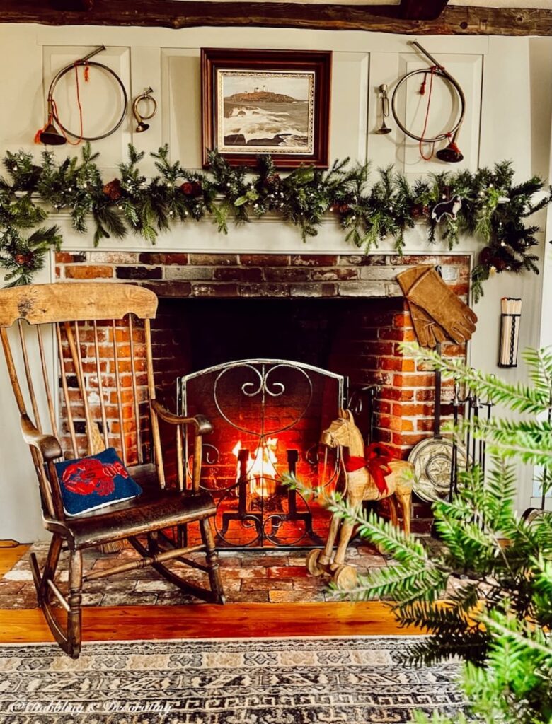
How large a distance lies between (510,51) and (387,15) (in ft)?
1.88

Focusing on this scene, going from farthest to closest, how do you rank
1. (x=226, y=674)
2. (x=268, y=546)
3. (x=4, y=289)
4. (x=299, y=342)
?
(x=299, y=342)
(x=268, y=546)
(x=4, y=289)
(x=226, y=674)

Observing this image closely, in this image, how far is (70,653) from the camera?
1.72m

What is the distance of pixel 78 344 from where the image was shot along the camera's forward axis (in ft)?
7.22

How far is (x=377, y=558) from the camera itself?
2.40 meters

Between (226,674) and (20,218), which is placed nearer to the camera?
(226,674)

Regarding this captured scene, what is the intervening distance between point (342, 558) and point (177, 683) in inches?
31.8

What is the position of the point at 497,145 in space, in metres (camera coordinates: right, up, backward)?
(1.00, 0.98, -2.48)

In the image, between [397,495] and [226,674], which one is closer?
[226,674]

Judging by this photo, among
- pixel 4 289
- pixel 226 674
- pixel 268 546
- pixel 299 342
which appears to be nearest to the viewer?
pixel 226 674

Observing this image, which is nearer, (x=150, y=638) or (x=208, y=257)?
(x=150, y=638)

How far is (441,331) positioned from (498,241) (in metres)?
0.47

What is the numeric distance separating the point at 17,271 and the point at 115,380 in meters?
0.62

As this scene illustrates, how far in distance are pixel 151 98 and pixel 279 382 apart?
1474 mm

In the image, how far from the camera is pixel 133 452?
8.45ft

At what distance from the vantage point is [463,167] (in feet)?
8.14

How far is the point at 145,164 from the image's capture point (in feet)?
7.90

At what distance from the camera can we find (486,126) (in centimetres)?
247

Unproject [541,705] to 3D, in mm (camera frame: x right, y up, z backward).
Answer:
(279, -360, -577)

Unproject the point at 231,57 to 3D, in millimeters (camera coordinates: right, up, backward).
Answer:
(-194, 1317, -2379)

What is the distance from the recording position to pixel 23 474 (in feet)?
8.20

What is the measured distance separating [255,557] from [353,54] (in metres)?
2.25

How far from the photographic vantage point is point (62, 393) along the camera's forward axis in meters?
2.49
